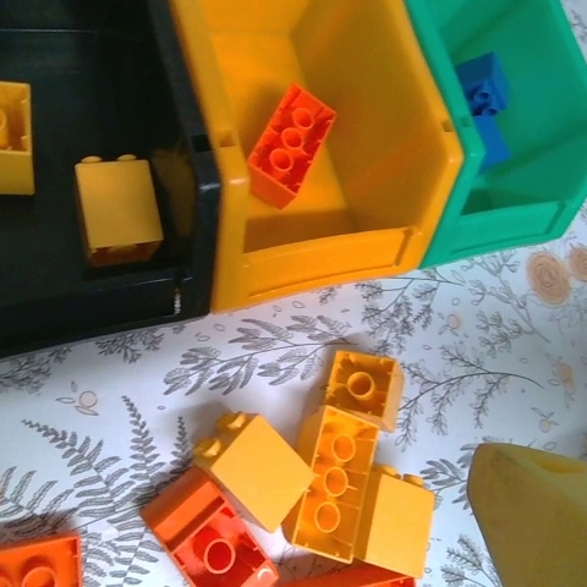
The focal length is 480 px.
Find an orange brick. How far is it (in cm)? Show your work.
Location: (367, 382)
Opposite edges: (359, 413), (372, 356)
Apparent size = sqrt((372 - 359)^2 + (413 - 356)^2) = 58 px
True size: about 3.0 cm
Depth = focal length * true size / apparent size = 480 * 3.0 / 58 = 24.8 cm
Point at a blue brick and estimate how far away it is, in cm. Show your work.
Location: (486, 88)
Opposite edges: (475, 59), (495, 113)
Apparent size = sqrt((495 - 475)^2 + (113 - 59)^2) = 58 px
True size: about 3.5 cm
Depth = focal length * true size / apparent size = 480 * 3.5 / 58 = 29.0 cm
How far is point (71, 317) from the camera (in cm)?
18.4
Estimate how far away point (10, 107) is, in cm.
19.3
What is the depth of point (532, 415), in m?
0.297
